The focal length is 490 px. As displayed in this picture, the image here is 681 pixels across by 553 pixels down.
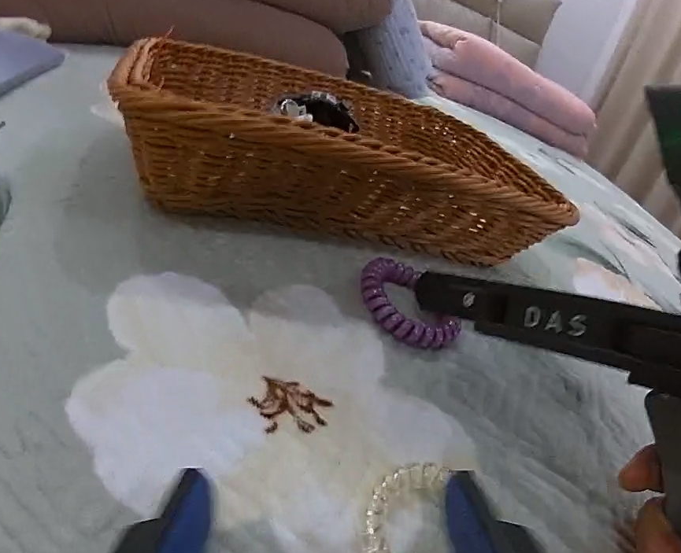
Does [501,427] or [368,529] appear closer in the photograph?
[368,529]

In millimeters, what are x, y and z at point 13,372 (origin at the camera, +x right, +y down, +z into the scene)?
(-103, 26, 126)

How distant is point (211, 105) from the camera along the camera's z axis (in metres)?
0.189

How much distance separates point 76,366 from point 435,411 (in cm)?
13.3

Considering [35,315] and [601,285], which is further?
[601,285]

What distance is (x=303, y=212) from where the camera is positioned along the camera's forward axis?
0.258 m

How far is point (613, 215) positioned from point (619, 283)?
0.461 meters

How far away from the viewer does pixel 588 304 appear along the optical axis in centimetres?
13.3

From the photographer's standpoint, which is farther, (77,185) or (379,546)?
(77,185)

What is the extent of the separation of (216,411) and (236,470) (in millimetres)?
22

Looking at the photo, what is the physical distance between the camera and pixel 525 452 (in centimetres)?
17.9

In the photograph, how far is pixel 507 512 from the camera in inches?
5.87

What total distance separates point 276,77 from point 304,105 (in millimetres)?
99

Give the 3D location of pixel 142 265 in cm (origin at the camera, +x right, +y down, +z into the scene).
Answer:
(-8.3, -0.6, 19.4)

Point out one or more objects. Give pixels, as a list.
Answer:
- clear spiral hair tie [405, 538]
- purple tie [405, 310]

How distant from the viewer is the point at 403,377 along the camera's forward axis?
193 mm

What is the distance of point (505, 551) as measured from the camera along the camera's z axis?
0.247 ft

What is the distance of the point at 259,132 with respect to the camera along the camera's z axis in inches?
7.71
